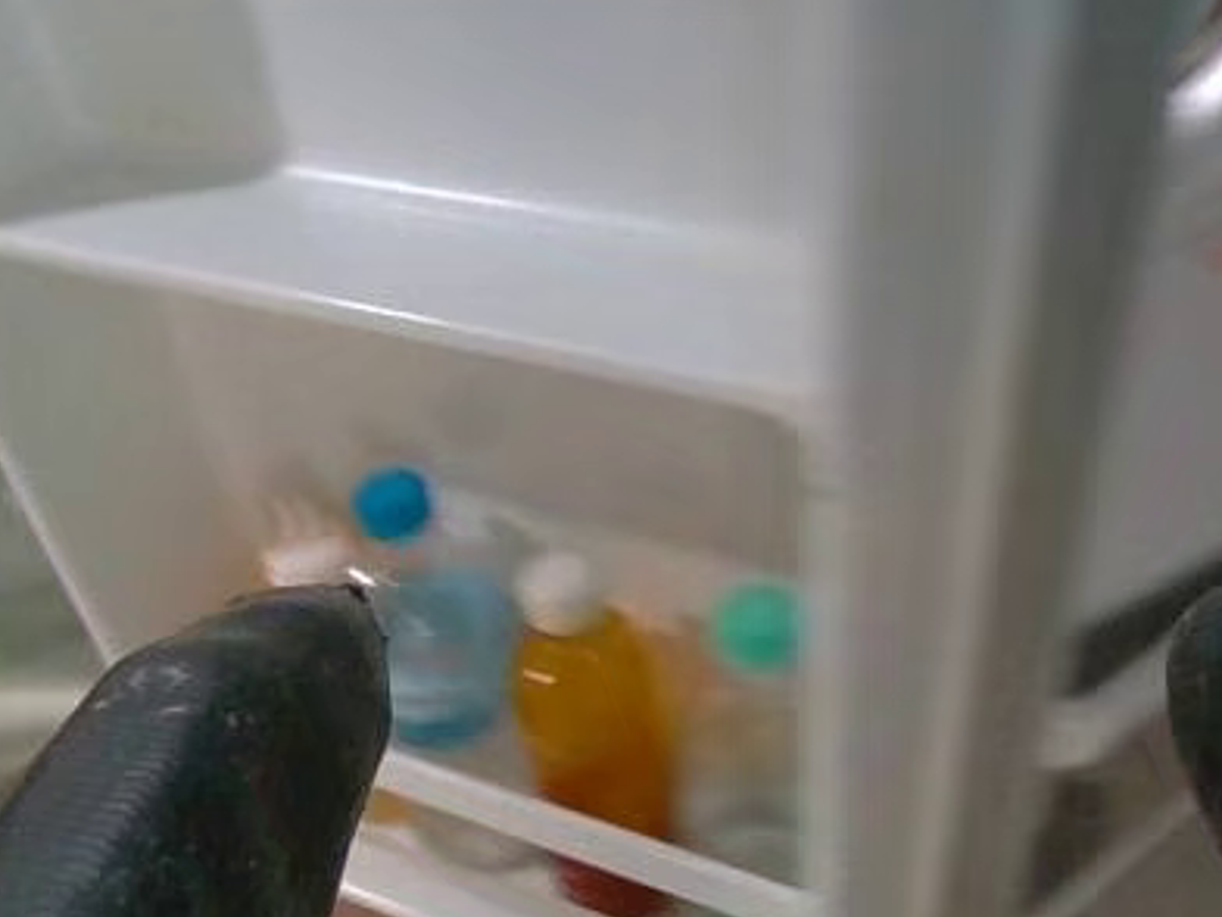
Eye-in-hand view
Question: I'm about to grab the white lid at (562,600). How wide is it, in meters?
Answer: 0.036 m

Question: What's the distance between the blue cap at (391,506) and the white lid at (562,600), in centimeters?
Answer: 7.8 cm

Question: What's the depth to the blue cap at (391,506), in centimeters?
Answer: 49.5 cm

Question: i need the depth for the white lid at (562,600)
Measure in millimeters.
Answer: 484 mm

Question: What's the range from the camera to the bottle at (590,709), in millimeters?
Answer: 501 mm

